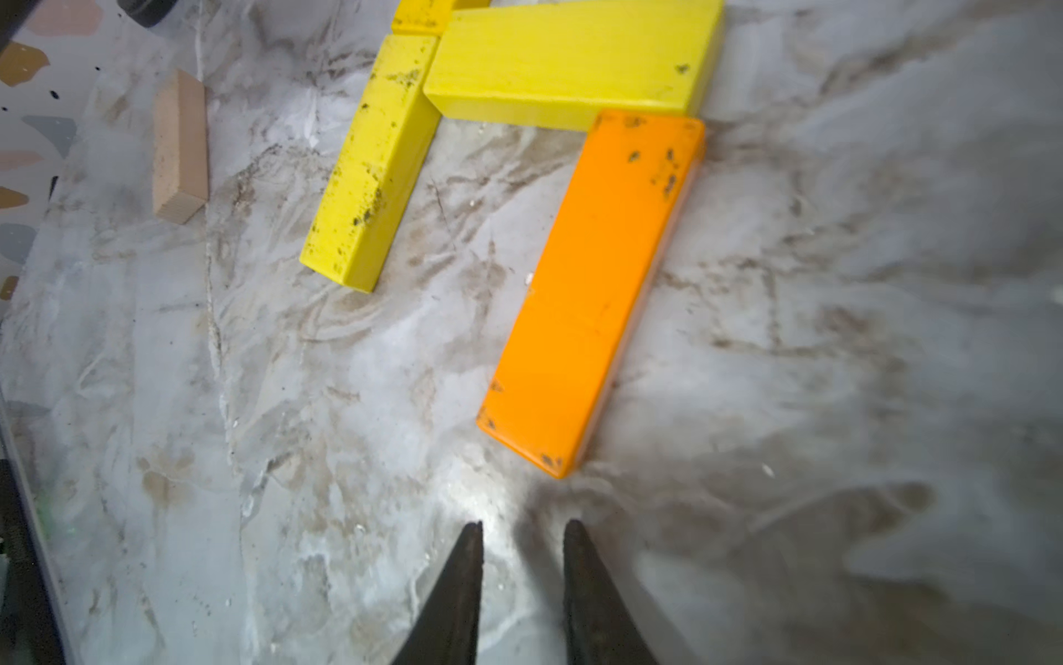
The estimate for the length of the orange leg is 0.09 meters.
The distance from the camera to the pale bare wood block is 0.21 meters.
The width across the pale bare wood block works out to 0.03 meters.
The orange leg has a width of 0.03 meters.
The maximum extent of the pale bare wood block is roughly 0.09 meters.
